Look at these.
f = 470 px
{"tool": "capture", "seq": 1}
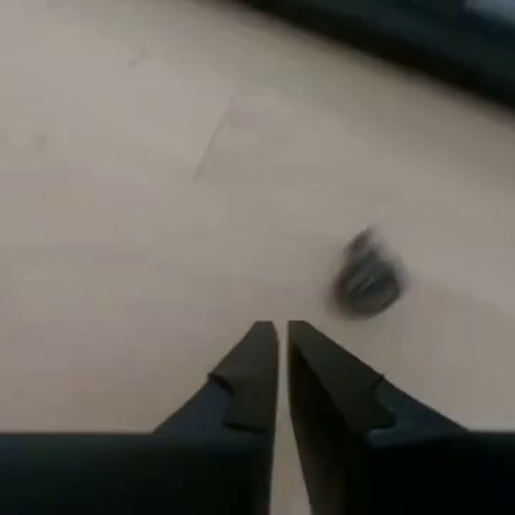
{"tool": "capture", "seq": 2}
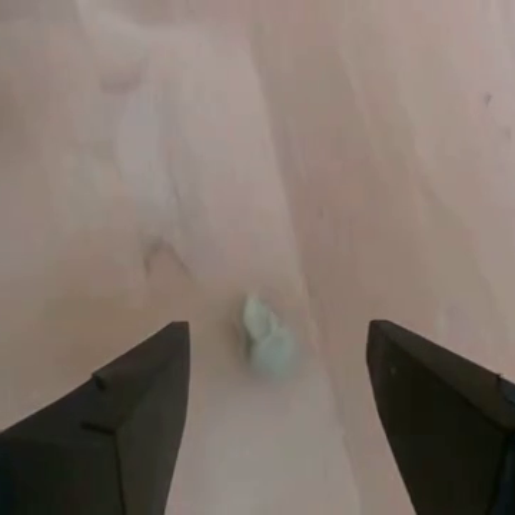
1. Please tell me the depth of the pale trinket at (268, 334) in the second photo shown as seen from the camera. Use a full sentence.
The z-distance from the camera to the pale trinket at (268, 334) in the second photo shown is 14.6cm.
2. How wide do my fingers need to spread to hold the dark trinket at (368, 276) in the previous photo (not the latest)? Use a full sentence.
Edge to edge, the dark trinket at (368, 276) in the previous photo (not the latest) spans 2.4cm.
